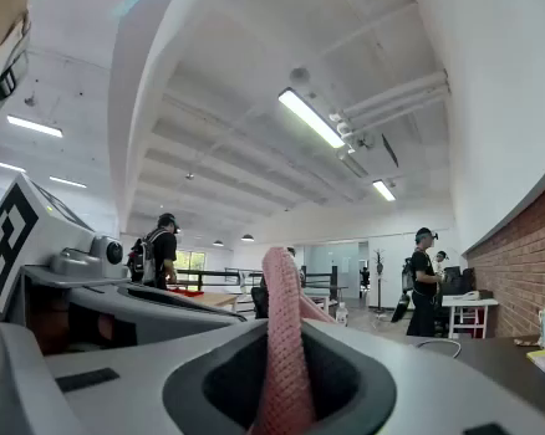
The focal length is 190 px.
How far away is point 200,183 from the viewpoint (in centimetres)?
501.4

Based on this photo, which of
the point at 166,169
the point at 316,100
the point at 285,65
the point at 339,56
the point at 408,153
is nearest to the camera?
the point at 339,56

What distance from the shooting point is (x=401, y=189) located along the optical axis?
162.75 inches

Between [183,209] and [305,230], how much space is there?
3991mm

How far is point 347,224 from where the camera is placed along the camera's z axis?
5.591 m

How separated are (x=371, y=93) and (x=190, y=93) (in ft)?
8.065

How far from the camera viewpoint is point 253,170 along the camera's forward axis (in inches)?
174.51

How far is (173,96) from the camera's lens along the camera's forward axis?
7.710ft

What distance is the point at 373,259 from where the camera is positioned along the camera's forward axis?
5048mm

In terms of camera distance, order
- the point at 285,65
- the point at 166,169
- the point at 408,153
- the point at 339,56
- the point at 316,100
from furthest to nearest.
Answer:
1. the point at 166,169
2. the point at 408,153
3. the point at 316,100
4. the point at 285,65
5. the point at 339,56

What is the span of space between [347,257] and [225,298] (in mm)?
4552

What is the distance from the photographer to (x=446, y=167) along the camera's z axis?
9.553ft

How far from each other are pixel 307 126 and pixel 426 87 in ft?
6.137

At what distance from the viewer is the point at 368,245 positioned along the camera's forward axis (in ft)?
17.222

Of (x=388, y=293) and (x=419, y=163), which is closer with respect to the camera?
(x=419, y=163)

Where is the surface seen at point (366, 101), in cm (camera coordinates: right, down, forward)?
(97.6, -125.3, 168.0)

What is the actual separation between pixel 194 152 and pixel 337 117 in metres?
3.084

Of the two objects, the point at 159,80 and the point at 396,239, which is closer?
the point at 159,80

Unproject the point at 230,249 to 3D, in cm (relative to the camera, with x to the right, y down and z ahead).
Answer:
(-137.9, 103.7, 606.5)

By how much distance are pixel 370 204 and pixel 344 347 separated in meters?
6.177

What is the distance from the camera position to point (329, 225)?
5756 millimetres

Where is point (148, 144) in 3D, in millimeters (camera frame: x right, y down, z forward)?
(-2623, -1544, 3490)

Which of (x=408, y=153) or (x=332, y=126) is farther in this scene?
(x=408, y=153)
